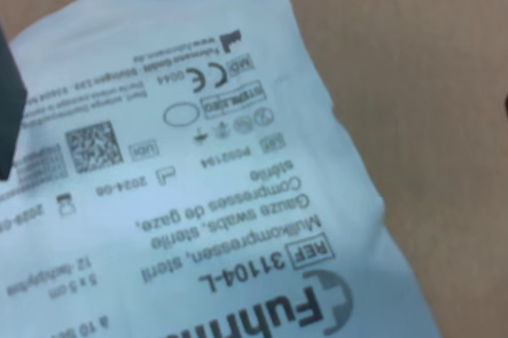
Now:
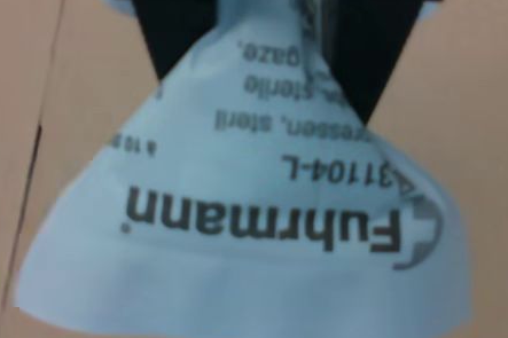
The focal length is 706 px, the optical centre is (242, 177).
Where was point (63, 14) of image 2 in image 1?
out of view
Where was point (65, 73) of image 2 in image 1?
out of view
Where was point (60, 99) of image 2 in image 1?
out of view
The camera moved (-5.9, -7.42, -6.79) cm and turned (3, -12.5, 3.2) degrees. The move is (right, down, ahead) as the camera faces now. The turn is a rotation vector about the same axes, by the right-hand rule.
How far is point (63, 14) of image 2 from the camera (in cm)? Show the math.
In image 1: out of view, so can't triangulate
Depth by eye ≈ 33.3 cm
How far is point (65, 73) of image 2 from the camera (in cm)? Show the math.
In image 1: out of view, so can't triangulate
Depth by eye ≈ 31.8 cm
